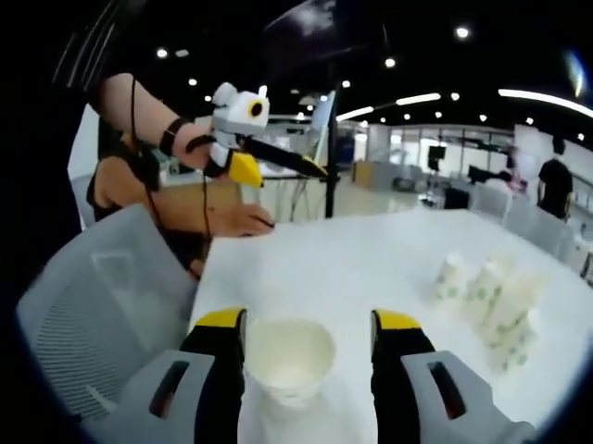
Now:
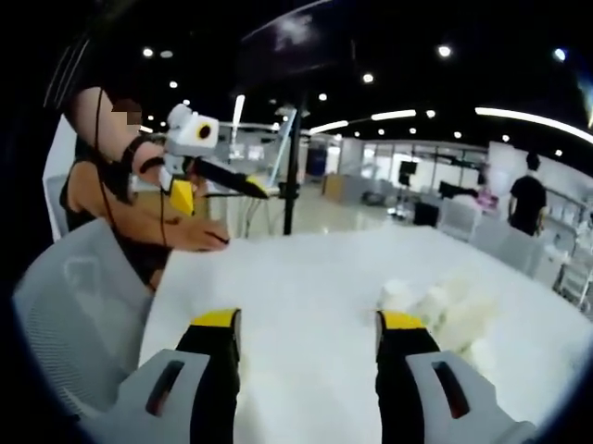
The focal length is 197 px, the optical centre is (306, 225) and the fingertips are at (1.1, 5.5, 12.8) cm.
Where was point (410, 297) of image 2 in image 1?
[468, 271]
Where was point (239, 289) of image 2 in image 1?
[286, 273]
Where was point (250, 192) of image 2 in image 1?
[307, 171]
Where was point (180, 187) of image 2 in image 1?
[242, 159]
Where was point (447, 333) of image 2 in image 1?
[504, 305]
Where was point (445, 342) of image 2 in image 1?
[499, 316]
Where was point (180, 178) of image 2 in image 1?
[239, 152]
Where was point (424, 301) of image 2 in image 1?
[482, 274]
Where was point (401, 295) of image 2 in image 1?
[462, 268]
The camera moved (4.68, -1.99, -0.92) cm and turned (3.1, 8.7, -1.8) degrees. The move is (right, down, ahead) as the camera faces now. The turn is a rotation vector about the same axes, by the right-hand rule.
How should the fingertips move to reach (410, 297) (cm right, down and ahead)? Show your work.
Same point in image 1: (468, 271)
Lens distortion: too large to triangulate
Depth by eye ≈ 24.5 cm
Right of the camera ≈ 15.2 cm
Down from the camera ≈ 10.5 cm
Offset = (right, down, depth) − fingertips = (15.2, 10.5, 24.5) − (1.1, 5.5, 12.8) = (14.1, 5.0, 11.7) cm
Would closing now pinch that exact spot? no
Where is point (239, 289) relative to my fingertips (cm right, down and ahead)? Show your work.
Same point in image 1: (286, 273)
Lens distortion: too large to triangulate
Depth by eye ≈ 34.6 cm
Right of the camera ≈ -12.7 cm
Down from the camera ≈ 12.1 cm
Offset = (right, down, depth) − fingertips = (-12.7, 12.1, 34.6) − (1.1, 5.5, 12.8) = (-13.8, 6.6, 21.8) cm
Would closing now pinch that exact spot? no
